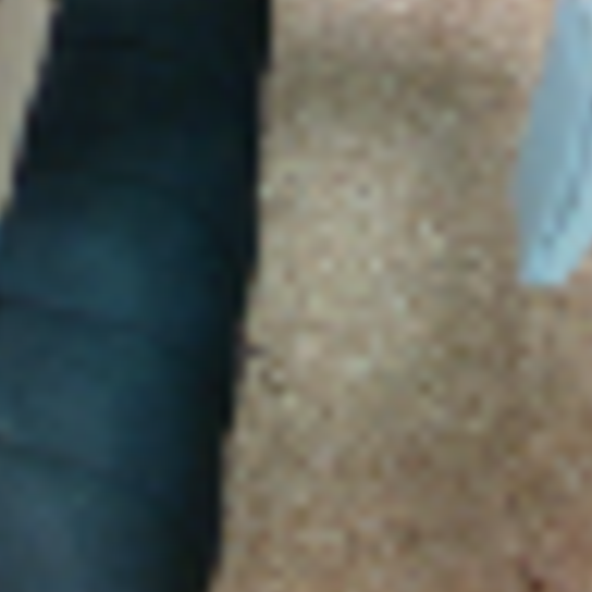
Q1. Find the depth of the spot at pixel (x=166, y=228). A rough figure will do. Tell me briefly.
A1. Looks like 0.14 metres.

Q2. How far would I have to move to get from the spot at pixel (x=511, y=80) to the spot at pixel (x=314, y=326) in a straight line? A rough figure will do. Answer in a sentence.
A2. That's roughly 0.08 metres.

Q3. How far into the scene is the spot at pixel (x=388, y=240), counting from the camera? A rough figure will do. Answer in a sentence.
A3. The camera is 0.31 metres from the spot at pixel (x=388, y=240).

